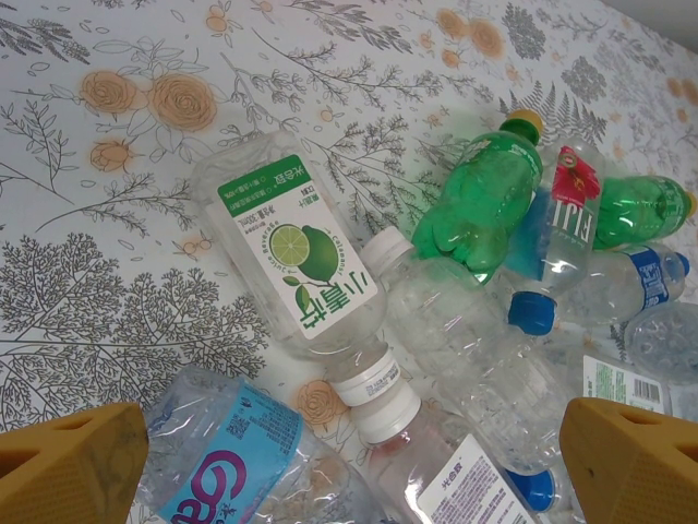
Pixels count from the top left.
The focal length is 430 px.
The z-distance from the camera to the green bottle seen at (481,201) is 282 mm.
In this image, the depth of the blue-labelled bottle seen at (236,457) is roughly 187 mm.
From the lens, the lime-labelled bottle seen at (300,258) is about 233 mm away.
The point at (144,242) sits 239 mm from the camera.
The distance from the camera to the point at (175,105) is 263 mm.
